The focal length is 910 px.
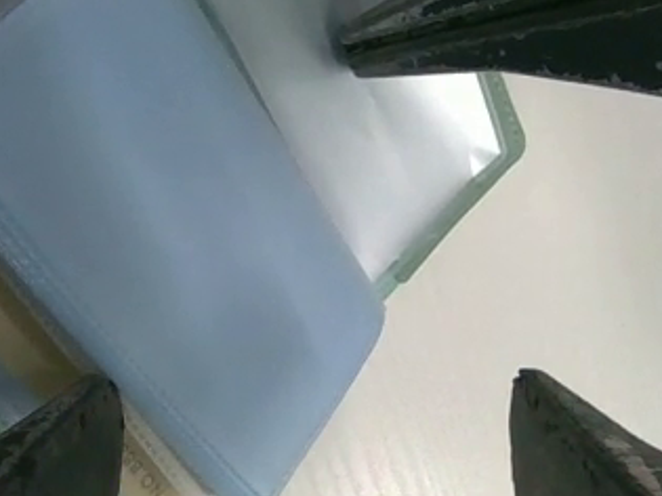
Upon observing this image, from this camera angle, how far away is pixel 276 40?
191mm

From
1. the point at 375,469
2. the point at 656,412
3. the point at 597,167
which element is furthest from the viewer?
the point at 656,412

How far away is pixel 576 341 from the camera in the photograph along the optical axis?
26.9 cm

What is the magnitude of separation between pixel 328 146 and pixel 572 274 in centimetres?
10.0

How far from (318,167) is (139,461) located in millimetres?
77

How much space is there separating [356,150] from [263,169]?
0.045 metres

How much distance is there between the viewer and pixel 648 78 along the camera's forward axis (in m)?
0.145

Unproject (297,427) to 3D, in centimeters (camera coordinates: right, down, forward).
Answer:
(-0.6, 3.4, 16.9)

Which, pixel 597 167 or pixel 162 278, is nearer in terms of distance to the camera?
pixel 162 278

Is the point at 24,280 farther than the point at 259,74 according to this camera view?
No

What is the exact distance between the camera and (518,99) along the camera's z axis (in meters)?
0.245

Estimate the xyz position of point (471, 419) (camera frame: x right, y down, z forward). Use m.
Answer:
(0.037, 0.045, 0.239)

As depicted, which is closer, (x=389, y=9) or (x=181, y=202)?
(x=181, y=202)

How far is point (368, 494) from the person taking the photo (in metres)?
0.216

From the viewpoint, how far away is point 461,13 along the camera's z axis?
0.551ft

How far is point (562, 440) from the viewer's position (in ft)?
0.374

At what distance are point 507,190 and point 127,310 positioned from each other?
129mm

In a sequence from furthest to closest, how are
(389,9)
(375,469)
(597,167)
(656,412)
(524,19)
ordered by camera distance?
(656,412)
(597,167)
(375,469)
(389,9)
(524,19)

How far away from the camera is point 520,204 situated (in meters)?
0.247

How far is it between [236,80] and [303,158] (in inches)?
1.47

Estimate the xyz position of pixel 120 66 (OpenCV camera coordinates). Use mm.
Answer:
(-34, -29, 146)

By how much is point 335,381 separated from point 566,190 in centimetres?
11.5

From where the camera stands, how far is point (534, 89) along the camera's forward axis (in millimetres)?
250
